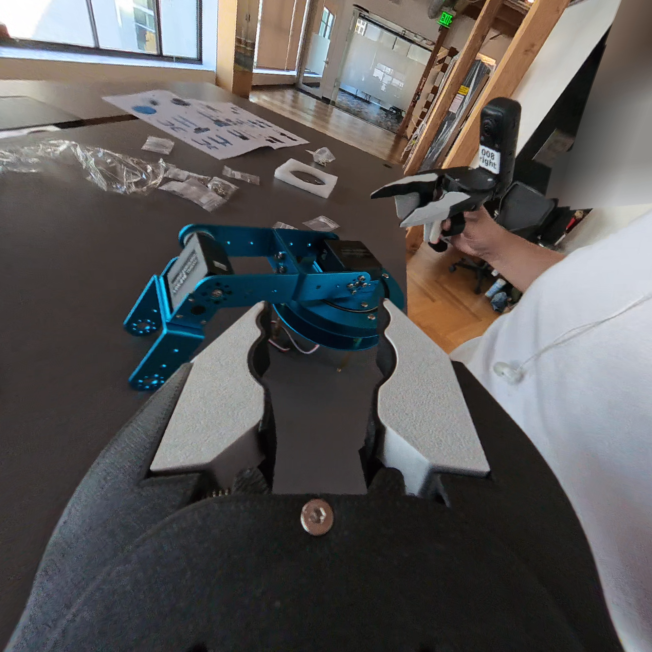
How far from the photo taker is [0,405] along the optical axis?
0.17 metres

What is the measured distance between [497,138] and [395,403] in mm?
416

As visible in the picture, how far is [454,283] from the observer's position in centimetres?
296.0

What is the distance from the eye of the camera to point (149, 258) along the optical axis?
29.1 cm

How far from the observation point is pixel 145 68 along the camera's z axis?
12.460 feet

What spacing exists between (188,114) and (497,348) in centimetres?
77.5

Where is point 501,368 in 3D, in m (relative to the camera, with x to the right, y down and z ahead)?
(0.170, 0.041, 0.265)

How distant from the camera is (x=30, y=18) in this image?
2743mm

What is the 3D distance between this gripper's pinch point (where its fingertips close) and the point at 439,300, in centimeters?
268.8

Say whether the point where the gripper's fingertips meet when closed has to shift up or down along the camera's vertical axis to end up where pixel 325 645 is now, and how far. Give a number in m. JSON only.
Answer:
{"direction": "down", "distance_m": 0.058}

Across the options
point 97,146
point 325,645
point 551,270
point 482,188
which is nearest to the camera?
point 325,645

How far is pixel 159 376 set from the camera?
7.61 inches

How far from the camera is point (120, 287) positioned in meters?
0.25

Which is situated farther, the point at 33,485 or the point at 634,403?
the point at 634,403

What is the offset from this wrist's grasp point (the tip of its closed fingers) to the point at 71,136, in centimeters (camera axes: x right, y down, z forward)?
(-38.2, -27.0, 25.8)

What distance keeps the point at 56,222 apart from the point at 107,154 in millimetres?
177

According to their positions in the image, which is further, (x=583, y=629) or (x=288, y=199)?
(x=288, y=199)

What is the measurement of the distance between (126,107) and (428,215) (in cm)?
64.9

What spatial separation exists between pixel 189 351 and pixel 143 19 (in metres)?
6.20

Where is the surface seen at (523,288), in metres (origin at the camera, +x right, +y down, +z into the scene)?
(0.324, -0.061, 0.448)

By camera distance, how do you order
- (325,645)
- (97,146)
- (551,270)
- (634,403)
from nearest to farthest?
(325,645) < (634,403) < (551,270) < (97,146)

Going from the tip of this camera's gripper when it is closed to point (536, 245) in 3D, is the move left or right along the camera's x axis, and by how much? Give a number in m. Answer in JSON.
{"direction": "right", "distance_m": 0.335}

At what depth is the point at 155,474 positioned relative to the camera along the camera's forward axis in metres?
0.06

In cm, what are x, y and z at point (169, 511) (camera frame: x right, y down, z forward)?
(-3.1, 3.7, 5.4)

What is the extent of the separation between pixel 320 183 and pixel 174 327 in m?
0.56

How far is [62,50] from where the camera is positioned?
3074 millimetres

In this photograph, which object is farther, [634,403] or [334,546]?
[634,403]
